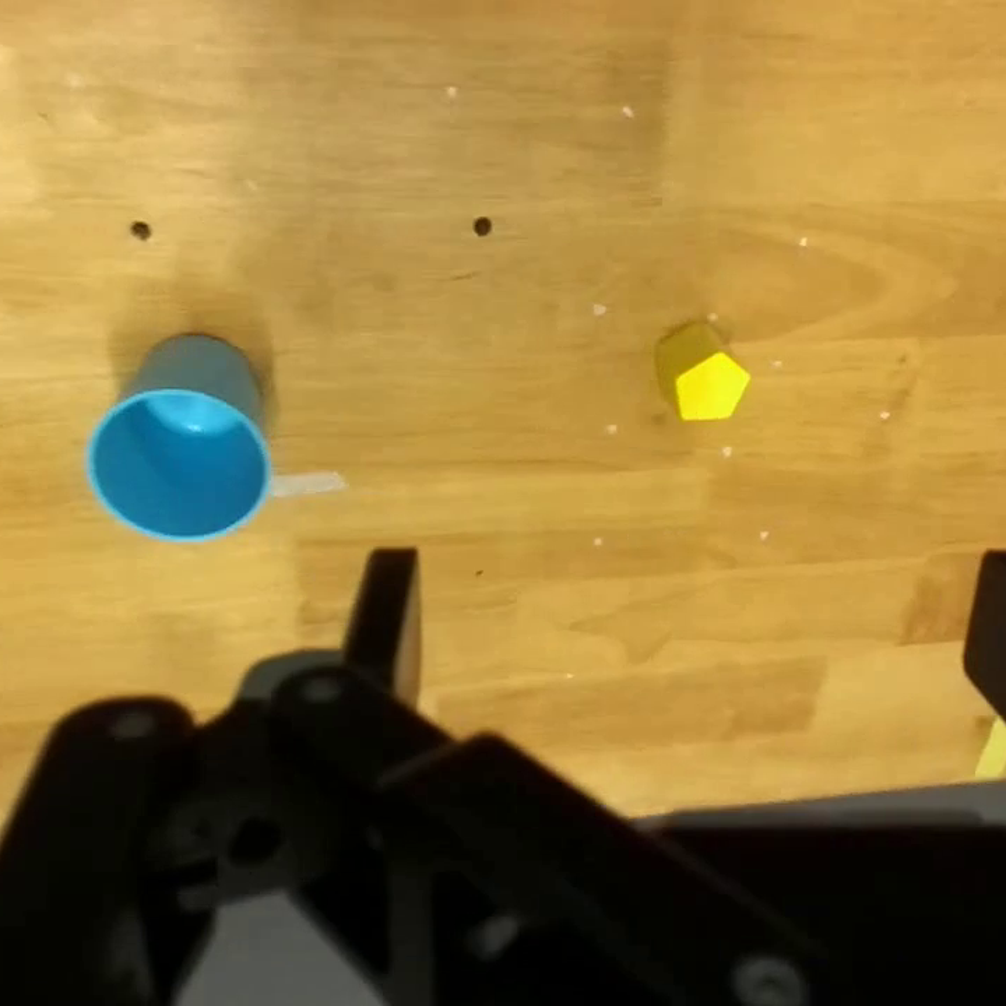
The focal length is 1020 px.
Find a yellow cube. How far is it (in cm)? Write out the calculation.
Position in the image: (706, 376)
Edges: (675, 327), (725, 417)
Apparent size = √((725 - 675)² + (417 - 327)²) = 103 px
Real size ≈ 5.6 cm
Depth = focal length × real size / apparent size = 1020 × 5.6 / 103 = 55.5 cm
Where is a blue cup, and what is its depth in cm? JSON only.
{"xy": [182, 436], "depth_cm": 52.9}
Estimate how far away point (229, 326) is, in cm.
51.8
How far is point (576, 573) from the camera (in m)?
0.64
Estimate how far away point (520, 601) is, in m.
0.64
